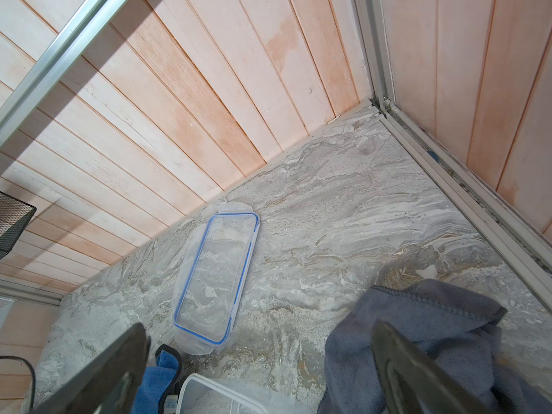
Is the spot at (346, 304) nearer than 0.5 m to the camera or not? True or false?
true

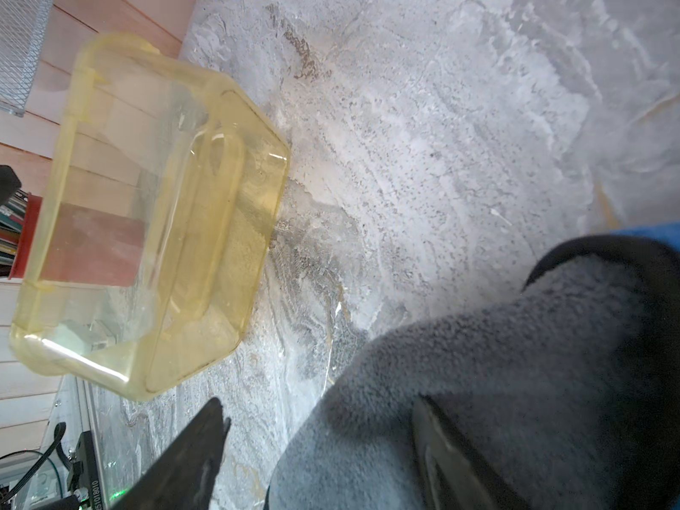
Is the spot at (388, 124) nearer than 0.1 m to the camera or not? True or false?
false

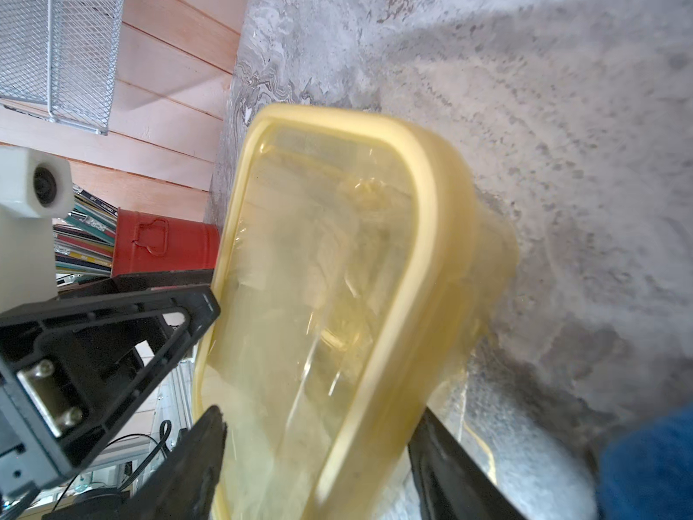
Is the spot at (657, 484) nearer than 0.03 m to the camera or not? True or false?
false

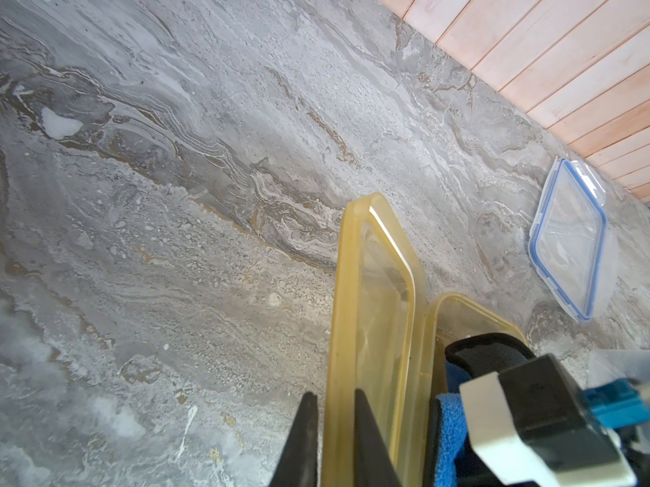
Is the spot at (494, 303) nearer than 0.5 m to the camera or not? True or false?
true

